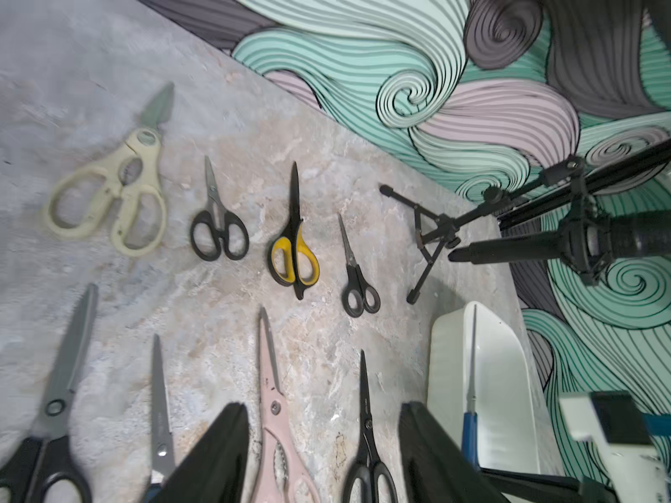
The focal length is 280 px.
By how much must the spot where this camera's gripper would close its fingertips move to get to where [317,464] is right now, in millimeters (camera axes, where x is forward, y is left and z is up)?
(180, 14, -145)

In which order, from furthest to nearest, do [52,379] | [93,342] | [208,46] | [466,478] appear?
1. [208,46]
2. [93,342]
3. [52,379]
4. [466,478]

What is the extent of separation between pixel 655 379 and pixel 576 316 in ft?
0.480

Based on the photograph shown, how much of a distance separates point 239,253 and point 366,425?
22.7 cm

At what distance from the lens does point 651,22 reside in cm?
41.5

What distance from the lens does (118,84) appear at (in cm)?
28.3

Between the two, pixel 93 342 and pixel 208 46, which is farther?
pixel 208 46

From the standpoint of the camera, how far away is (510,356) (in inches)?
17.49

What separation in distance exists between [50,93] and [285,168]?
0.234 metres

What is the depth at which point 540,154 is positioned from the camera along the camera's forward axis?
62.1 cm

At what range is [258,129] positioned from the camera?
1.235ft

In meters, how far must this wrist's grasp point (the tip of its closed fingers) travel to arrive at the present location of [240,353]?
0.198

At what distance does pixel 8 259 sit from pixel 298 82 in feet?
1.338

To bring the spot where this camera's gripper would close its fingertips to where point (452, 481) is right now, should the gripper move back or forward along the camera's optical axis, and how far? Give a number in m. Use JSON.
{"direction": "back", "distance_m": 0.032}

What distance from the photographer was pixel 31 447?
0.544ft

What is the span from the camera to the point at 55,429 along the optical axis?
174 millimetres

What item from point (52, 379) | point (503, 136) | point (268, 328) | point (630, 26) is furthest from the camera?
point (503, 136)

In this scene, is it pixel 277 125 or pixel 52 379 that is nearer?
pixel 52 379

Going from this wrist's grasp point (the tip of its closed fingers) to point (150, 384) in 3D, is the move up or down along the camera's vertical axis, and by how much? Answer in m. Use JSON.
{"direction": "down", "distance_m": 0.047}

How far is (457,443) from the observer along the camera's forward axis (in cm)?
31.5

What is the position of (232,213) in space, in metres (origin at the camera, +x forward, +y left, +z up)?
(0.303, 0.112, 0.038)

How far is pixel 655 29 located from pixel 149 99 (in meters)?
0.675

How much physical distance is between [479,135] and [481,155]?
5.8cm

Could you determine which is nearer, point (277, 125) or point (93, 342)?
point (93, 342)

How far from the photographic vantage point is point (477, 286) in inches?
22.82

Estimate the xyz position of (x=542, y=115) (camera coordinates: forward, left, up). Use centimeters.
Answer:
(53.7, -37.7, 23.4)

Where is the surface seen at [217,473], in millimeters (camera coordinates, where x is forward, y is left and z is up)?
(67, 29, -51)
